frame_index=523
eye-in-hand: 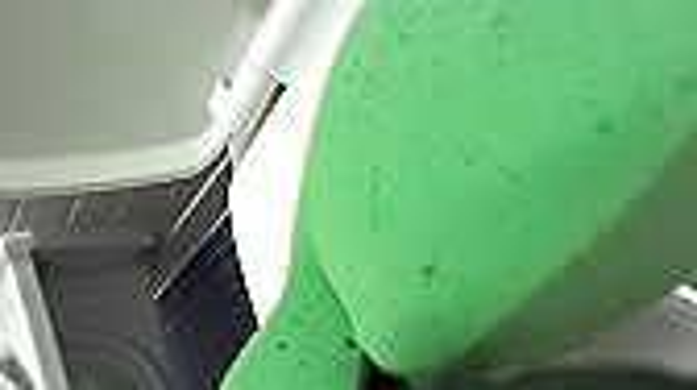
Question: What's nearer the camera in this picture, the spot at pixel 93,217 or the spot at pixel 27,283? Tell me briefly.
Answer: It looks like the spot at pixel 27,283 is nearer.

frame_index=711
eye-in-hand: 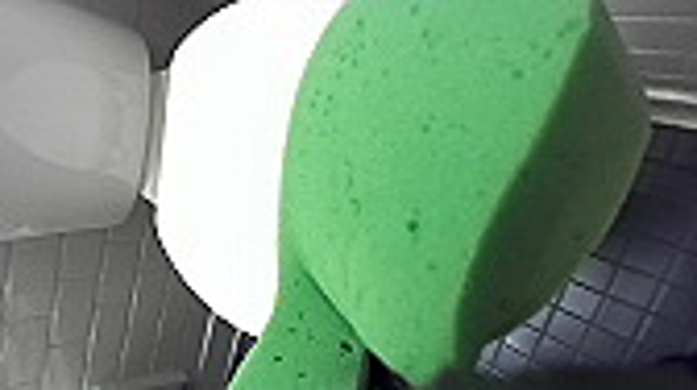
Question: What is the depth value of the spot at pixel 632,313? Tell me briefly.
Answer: I'd estimate 53.3 cm.

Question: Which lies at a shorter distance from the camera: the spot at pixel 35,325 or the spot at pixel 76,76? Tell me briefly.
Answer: Going with the spot at pixel 76,76.

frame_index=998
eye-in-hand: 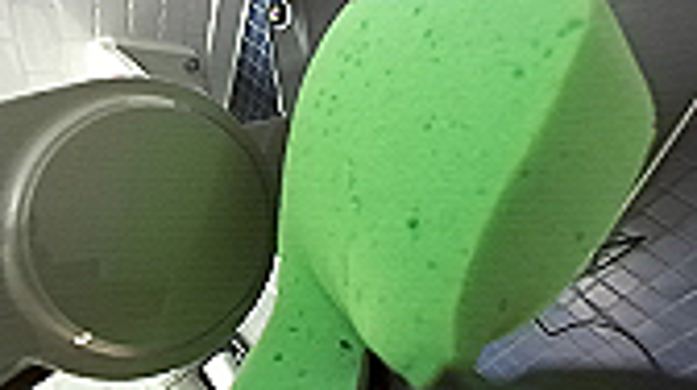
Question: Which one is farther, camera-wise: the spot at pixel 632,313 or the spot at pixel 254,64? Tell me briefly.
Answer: the spot at pixel 254,64

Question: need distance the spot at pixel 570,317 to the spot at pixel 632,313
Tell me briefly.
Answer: About 11.1 cm.

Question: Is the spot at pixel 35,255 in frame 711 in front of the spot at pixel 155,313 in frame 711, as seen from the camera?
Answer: Yes.

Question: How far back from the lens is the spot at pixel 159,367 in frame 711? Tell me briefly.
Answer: Around 102.4 cm.

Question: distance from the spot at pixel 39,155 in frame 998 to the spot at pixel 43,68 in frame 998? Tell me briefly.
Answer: That's roughly 110.8 cm.

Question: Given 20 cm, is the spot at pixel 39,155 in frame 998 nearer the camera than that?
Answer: Yes.

